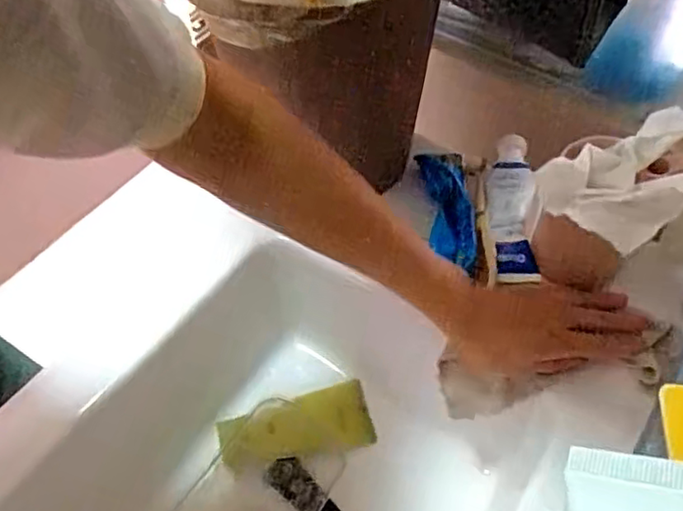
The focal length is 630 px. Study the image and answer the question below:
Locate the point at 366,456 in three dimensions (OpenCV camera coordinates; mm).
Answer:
(25, 200, 628)

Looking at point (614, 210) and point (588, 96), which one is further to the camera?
point (588, 96)

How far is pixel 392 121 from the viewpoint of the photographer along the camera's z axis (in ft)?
1.690

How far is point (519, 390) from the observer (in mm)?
513

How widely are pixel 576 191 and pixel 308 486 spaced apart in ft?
1.208

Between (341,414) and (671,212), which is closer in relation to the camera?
(671,212)

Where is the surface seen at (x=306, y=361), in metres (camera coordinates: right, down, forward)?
(-0.037, 0.112, 0.668)

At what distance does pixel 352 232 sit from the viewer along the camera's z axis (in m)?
0.419

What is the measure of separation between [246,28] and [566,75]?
0.438 metres

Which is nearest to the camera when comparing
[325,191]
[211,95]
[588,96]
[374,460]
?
[211,95]

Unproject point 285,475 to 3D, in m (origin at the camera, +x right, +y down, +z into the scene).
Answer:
(-0.054, 0.214, 0.614)

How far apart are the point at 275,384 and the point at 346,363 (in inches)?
3.03

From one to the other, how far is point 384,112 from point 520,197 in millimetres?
174

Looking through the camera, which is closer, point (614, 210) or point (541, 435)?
point (614, 210)

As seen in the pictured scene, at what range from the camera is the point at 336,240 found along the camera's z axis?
42.1cm

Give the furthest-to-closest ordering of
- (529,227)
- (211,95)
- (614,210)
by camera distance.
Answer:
(529,227)
(614,210)
(211,95)

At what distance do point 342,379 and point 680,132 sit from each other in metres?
0.386

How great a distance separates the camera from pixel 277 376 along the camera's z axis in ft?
2.171

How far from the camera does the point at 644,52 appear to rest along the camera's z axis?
664mm

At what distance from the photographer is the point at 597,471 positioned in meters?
0.141

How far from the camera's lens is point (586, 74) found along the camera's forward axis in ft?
2.353

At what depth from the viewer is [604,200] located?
1.501ft

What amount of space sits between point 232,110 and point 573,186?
0.263m
